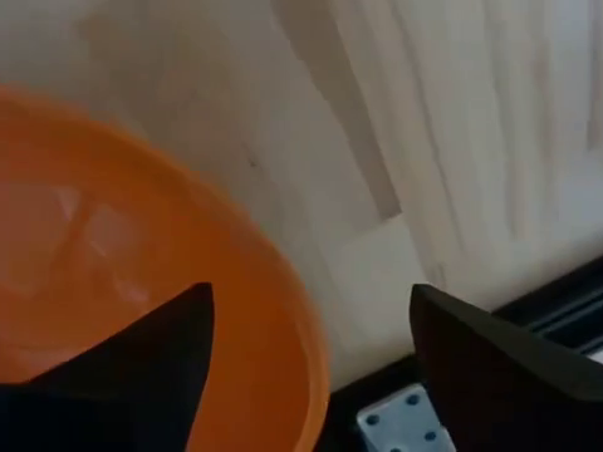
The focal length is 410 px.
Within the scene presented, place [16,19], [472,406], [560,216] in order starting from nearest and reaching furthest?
1. [472,406]
2. [16,19]
3. [560,216]

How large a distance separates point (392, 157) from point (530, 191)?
93mm

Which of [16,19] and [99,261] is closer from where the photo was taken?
[16,19]

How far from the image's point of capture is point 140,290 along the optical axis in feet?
0.645

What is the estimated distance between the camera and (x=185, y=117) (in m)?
0.171

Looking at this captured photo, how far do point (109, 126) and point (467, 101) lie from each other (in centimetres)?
16.5

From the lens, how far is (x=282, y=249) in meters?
0.219

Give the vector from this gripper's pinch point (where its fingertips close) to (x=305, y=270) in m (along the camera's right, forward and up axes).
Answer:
(0.000, 0.120, -0.006)

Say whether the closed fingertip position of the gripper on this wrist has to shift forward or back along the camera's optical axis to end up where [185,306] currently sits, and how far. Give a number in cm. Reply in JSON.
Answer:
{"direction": "back", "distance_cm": 2.4}

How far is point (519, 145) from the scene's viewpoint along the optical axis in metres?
0.223

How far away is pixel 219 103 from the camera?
0.173 m

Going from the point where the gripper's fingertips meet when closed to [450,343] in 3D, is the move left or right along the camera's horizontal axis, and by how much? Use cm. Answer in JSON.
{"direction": "right", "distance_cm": 2.9}

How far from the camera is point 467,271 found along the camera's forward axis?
26.2cm

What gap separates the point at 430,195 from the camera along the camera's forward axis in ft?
0.739

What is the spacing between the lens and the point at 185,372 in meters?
0.080

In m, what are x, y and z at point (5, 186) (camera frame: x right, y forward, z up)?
(-0.123, 0.159, 0.016)

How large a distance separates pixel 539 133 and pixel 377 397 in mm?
190

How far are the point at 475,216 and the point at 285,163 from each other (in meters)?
0.119

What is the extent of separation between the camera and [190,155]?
0.180 metres

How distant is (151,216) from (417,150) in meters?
0.133

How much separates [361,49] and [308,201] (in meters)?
0.074

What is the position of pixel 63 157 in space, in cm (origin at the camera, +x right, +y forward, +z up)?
(-9.5, 15.5, 2.7)

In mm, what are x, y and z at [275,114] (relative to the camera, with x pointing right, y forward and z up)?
(-12, 182, 50)

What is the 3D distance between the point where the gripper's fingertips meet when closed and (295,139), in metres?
0.100

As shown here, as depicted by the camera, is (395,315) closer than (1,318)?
No

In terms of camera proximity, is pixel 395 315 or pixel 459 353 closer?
pixel 459 353

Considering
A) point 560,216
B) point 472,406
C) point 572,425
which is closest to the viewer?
point 572,425
